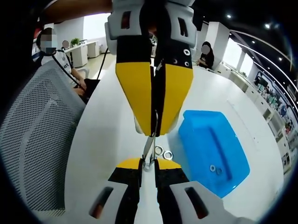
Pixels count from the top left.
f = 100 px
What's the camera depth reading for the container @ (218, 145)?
0.186 metres
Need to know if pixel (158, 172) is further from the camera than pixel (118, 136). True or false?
false
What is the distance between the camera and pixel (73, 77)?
0.611 metres
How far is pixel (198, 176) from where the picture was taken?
0.116 metres
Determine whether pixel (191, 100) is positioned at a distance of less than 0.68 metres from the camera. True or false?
true
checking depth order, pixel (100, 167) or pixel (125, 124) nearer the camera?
pixel (100, 167)
